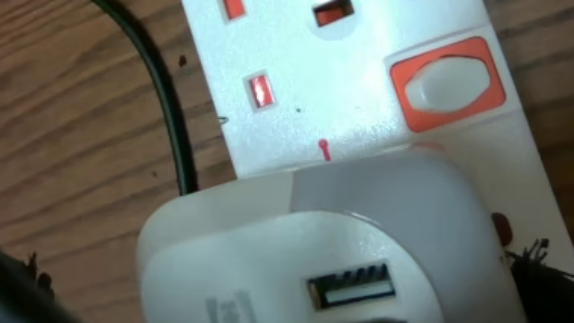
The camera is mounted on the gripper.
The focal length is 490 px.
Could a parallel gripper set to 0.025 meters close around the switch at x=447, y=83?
yes
